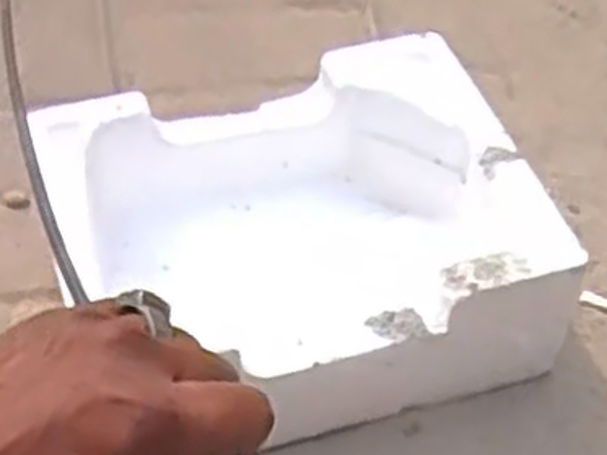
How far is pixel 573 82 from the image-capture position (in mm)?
941

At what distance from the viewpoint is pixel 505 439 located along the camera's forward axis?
71.9 cm

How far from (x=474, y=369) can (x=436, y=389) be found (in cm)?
2.6

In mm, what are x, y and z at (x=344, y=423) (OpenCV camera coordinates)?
(26, 125, 708)

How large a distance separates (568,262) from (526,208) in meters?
0.049

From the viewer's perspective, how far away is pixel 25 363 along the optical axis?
1.068ft

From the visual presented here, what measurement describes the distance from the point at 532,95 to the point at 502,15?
104mm

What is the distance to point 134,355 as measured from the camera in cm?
32.1

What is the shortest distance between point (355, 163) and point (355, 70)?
2.71 inches

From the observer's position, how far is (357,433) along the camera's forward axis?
2.364 ft

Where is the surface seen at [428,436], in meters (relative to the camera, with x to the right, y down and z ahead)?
(0.081, 0.136, 0.723)

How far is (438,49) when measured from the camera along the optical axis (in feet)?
2.621

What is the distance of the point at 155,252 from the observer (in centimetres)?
79.4

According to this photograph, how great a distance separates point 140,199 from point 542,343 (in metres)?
0.290

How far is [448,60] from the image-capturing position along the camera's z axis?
0.790 m

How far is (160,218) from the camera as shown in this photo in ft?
2.594

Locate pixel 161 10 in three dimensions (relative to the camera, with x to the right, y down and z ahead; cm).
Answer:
(-12.6, -19.1, 100.7)
